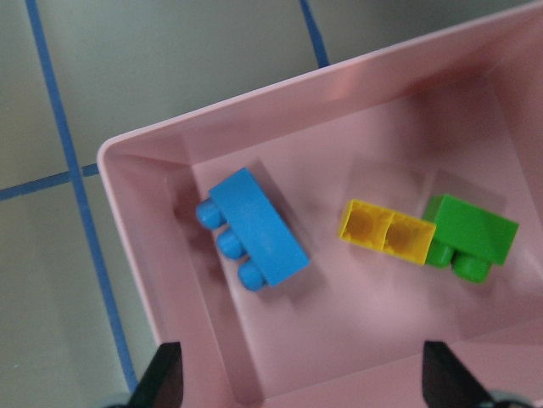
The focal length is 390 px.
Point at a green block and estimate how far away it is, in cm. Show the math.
Pixel: (473, 238)
Edges: (453, 265), (477, 206)
Span in pixels = √((477 − 453)² + (265 − 206)²) = 64 px
Actual span ≈ 5.1 cm
Depth = focal length × actual span ÷ span in pixels = 390 × 5.1 ÷ 64 = 31.1 cm
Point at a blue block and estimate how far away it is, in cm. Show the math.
Pixel: (257, 233)
Edges: (217, 185), (282, 280)
Span in pixels = √((282 − 217)² + (280 − 185)²) = 115 px
Actual span ≈ 9.3 cm
Depth = focal length × actual span ÷ span in pixels = 390 × 9.3 ÷ 115 = 31.5 cm
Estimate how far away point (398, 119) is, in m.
0.350
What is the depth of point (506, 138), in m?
0.345
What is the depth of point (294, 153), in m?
0.353
